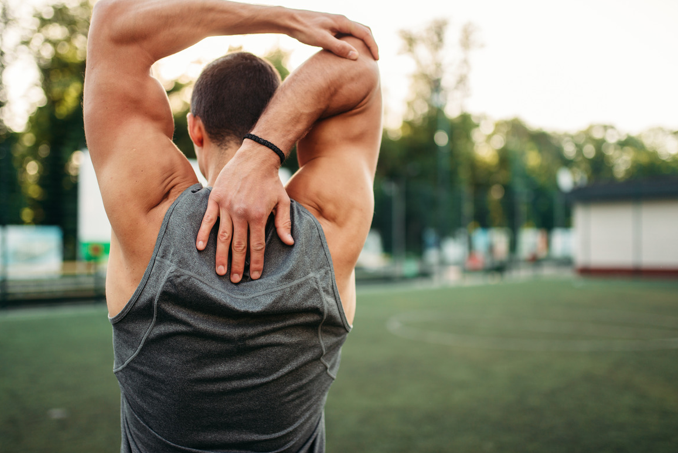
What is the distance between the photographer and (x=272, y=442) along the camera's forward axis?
1016mm

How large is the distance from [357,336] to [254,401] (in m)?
6.97

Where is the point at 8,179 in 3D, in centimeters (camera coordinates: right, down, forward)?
(-654, -93, 994)

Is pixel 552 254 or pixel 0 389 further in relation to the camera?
pixel 552 254

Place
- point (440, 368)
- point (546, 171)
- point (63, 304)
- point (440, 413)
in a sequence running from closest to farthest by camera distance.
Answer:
point (440, 413) → point (440, 368) → point (63, 304) → point (546, 171)

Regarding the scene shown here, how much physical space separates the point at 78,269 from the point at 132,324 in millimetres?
11822

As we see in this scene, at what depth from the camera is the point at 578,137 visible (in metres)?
49.4

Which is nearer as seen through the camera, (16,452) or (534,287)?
(16,452)

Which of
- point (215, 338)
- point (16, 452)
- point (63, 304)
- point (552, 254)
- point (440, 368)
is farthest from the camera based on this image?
point (552, 254)

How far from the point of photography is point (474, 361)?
6269 mm

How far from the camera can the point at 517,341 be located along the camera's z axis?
7.45 meters

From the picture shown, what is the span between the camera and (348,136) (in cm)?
115

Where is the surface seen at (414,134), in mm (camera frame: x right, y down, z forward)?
(4316, -5245, 29093)

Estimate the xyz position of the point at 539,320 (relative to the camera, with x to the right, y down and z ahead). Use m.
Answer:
(3.65, 1.71, 9.35)

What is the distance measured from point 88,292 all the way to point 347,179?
1185 centimetres

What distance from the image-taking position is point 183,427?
0.96 metres

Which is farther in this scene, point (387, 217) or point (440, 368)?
point (387, 217)

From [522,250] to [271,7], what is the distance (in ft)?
87.2

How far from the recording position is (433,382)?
17.6ft

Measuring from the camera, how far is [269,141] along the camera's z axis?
3.16 ft

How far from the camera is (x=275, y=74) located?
3.74ft

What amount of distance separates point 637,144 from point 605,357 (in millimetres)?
49525

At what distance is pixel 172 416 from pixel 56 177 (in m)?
11.6
